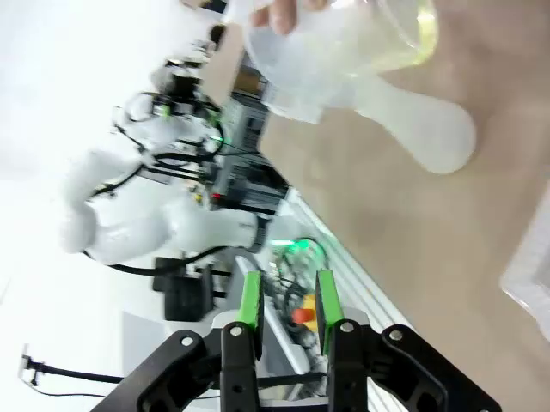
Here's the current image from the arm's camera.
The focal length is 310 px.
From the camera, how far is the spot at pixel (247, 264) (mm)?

Around 1175 millimetres.

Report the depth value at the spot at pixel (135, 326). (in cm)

Around 124.8 centimetres.

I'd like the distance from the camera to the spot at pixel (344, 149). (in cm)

Around 61.4 centimetres.

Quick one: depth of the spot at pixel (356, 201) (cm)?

Around 55.8 centimetres.

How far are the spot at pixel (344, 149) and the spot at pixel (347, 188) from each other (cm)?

Around 8.5 centimetres.

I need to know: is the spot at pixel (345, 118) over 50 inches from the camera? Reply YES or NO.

NO.

